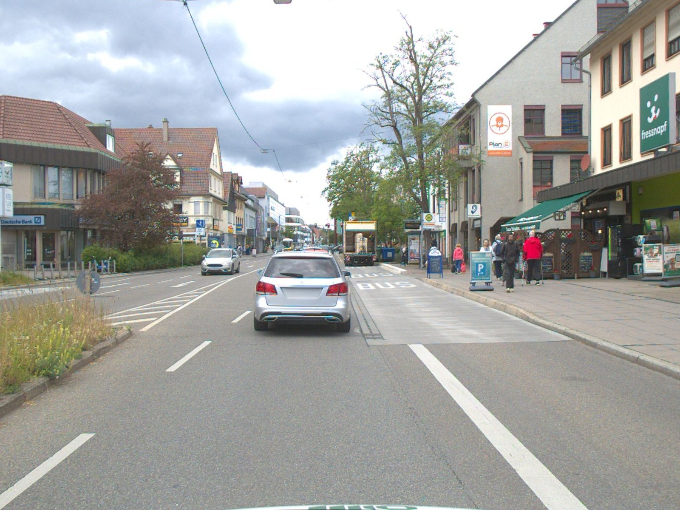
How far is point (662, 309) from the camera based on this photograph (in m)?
14.4

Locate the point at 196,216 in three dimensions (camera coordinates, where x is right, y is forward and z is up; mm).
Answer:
(-16389, 78162, 4246)

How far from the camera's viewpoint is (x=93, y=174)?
175 feet

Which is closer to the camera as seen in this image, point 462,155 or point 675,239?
point 675,239

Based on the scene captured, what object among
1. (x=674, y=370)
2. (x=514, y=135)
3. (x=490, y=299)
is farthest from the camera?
(x=514, y=135)

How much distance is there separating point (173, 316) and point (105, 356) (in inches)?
213

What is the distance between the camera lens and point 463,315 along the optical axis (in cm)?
1556

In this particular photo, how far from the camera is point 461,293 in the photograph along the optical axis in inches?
860

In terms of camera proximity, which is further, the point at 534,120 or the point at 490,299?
the point at 534,120

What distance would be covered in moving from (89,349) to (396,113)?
3798 cm

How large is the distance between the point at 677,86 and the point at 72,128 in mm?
42334

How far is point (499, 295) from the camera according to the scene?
19.1 m

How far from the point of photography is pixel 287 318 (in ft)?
38.5

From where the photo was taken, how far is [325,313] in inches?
464

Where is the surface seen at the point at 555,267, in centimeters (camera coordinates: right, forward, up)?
(837, 2684, -44)

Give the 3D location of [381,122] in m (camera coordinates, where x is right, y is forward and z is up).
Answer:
(2.64, 44.05, 8.12)

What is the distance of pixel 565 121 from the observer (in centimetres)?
4311

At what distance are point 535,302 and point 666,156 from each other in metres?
7.56

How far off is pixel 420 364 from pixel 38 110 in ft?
157

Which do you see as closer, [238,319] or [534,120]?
[238,319]

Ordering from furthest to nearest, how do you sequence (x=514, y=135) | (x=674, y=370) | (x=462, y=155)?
(x=462, y=155) > (x=514, y=135) > (x=674, y=370)

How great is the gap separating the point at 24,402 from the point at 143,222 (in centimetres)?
3932

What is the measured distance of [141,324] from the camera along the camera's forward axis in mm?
13612
